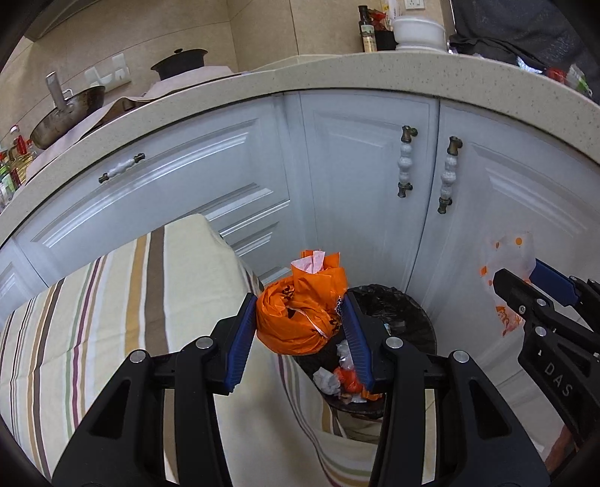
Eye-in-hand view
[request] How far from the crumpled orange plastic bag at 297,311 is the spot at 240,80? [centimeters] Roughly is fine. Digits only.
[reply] 52
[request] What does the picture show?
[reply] A gripper holds a crumpled orange bag near a black-lined trash bin in a kitchen with white cabinets and a striped cloth.
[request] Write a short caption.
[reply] A gripper holding a crumpled orange bag by a kitchen trash bin.
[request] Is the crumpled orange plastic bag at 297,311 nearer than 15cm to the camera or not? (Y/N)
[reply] Y
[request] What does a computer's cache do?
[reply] It keeps frequently used data close at hand so it can be accessed faster.
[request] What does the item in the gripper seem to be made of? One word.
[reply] Plastic
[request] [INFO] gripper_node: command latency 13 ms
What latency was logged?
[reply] 13 ms
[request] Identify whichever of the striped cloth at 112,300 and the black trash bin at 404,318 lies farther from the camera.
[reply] black trash bin
